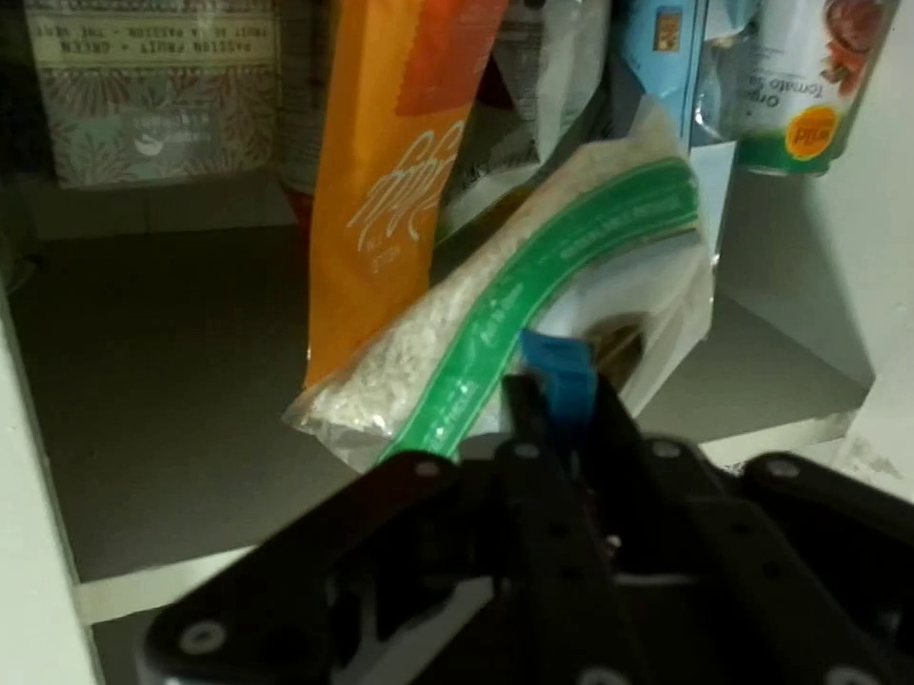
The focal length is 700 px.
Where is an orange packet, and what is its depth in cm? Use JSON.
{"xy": [412, 46], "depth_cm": 22.5}
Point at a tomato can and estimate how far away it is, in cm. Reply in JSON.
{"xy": [814, 41], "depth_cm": 36.0}
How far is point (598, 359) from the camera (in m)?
0.180
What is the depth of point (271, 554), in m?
0.098
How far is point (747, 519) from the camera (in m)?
0.099
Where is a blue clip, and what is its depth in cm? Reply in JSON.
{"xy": [556, 355], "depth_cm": 16.3}
